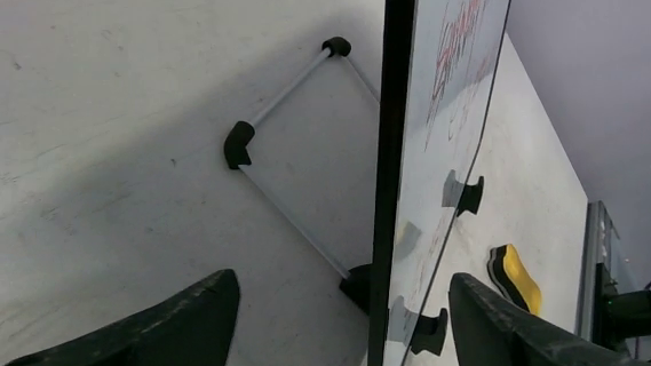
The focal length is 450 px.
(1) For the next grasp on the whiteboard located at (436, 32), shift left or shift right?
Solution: Right.
